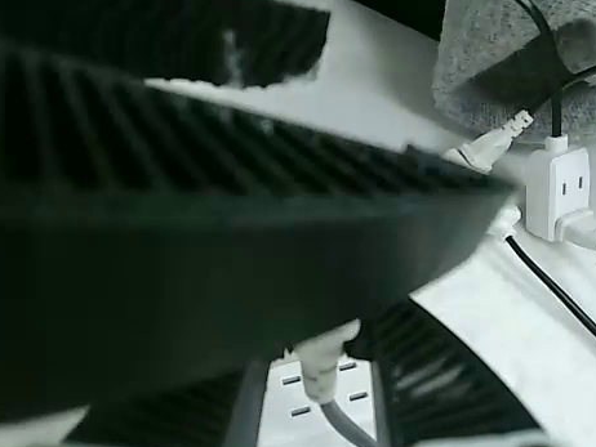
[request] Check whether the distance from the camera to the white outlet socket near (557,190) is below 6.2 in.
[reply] no
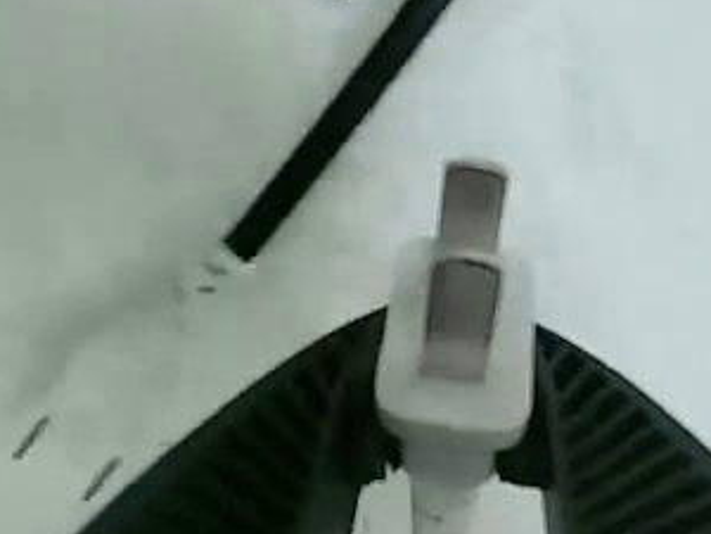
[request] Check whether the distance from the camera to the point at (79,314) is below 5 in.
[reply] no
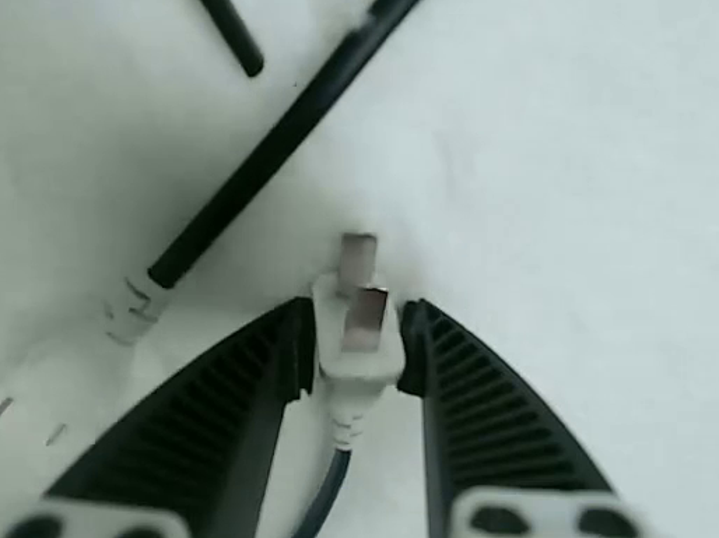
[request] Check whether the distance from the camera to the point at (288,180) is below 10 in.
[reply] yes
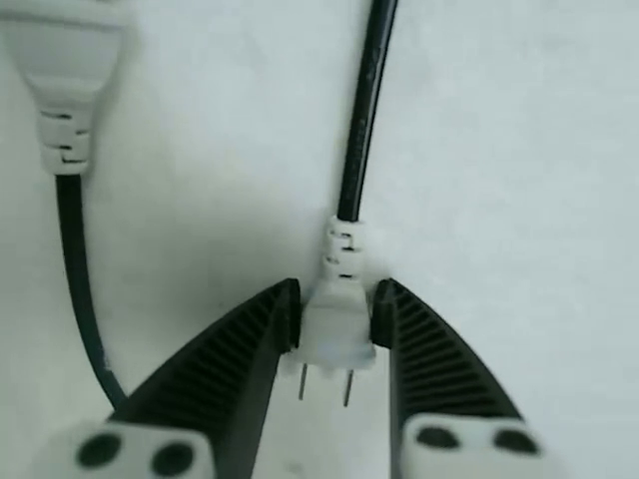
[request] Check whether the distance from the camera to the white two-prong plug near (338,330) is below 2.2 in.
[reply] no
